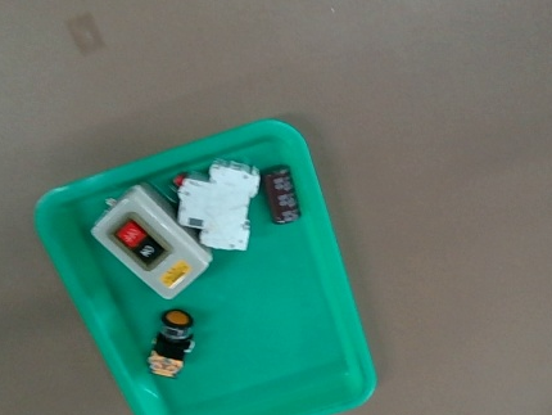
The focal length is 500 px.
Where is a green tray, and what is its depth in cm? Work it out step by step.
Position in the image: (281, 359)
Edge pixels: (90, 332), (339, 253)
Span in the image = √((339 - 90)² + (332 - 253)²) = 261 px
Real span ≈ 26.3 cm
Depth = focal length · real span / span in the image = 500 · 26.3 / 261 = 50.4 cm
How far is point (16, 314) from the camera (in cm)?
51.8
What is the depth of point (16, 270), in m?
0.501
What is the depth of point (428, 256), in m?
0.524
